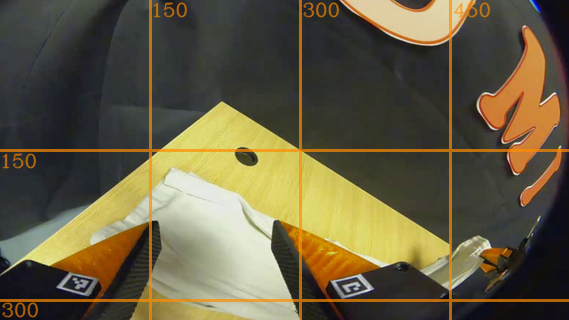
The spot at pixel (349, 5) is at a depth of 14 inches.
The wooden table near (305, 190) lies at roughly 24 inches from the camera.
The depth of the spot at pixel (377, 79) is 18 inches.
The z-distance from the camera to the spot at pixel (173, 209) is 14 inches.
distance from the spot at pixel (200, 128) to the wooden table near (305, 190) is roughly 13 inches
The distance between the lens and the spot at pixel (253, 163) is 22 inches.
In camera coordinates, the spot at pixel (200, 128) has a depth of 21 inches.
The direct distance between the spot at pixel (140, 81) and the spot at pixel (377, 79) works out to 22 inches.
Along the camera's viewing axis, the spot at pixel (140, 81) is 18 inches out.
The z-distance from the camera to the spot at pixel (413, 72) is 16 inches.
